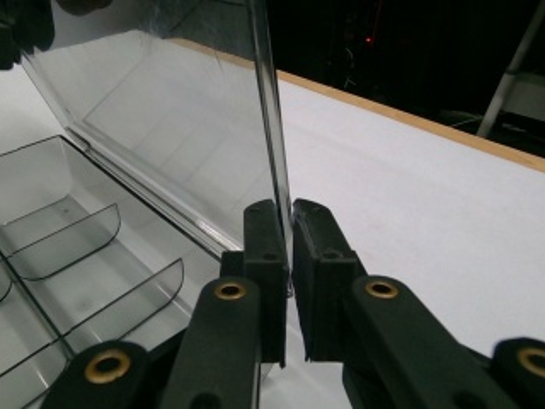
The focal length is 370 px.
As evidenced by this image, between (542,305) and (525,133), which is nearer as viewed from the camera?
(542,305)

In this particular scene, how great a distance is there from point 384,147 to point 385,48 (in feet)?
5.291

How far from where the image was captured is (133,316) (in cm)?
16.4

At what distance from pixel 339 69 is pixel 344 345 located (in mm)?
1888

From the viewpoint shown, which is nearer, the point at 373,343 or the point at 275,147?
the point at 373,343

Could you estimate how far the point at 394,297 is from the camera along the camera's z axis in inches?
2.68

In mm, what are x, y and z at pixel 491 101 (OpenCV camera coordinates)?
(866, -409, 1508)

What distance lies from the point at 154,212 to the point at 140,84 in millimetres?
64

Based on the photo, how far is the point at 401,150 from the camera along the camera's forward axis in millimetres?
320

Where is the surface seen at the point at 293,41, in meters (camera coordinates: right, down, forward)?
(0.097, -0.756, 1.724)

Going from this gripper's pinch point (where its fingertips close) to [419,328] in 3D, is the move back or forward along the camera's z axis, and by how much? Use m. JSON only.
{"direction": "back", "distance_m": 0.052}

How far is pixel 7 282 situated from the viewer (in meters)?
0.175

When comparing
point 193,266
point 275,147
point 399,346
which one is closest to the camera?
point 399,346

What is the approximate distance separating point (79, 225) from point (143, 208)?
0.130ft

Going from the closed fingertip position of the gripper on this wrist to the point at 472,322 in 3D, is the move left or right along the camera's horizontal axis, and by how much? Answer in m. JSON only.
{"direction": "right", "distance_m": 0.098}

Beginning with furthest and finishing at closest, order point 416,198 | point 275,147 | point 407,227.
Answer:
point 416,198
point 407,227
point 275,147

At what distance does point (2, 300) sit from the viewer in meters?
0.172

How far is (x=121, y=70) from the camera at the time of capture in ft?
0.446

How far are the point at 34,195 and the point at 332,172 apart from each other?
0.205 m

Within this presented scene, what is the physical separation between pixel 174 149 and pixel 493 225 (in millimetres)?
218

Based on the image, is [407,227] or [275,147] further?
[407,227]

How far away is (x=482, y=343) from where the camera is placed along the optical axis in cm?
18.2

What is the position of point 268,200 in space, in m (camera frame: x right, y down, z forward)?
(-0.001, -0.001, 0.099)

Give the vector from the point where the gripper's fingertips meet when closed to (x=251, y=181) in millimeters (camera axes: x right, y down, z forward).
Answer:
(-9, -15, -12)

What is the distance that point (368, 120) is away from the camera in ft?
1.180

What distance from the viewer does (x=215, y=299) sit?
66 millimetres

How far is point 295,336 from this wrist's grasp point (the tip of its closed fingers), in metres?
0.084
